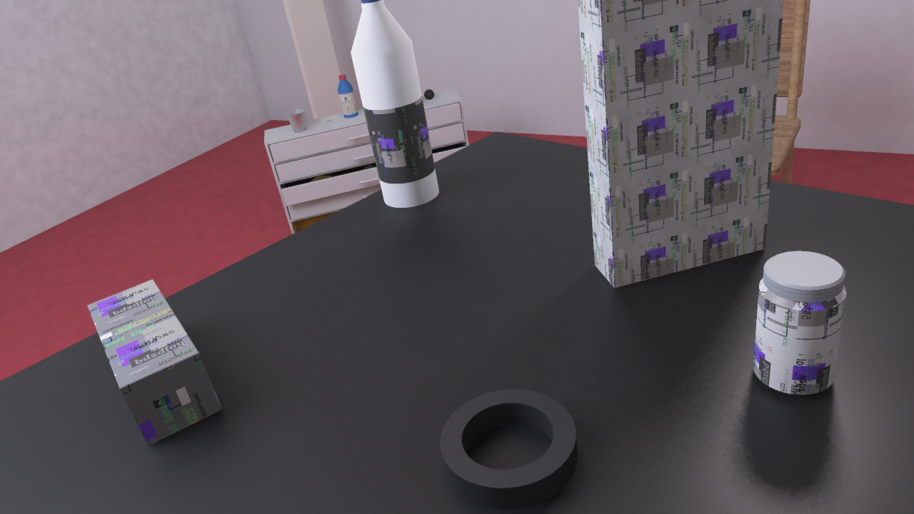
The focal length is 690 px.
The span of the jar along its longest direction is 0.121 m.
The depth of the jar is 0.546 m.
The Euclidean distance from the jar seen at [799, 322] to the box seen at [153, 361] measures 0.572 m.
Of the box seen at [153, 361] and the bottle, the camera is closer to the box.
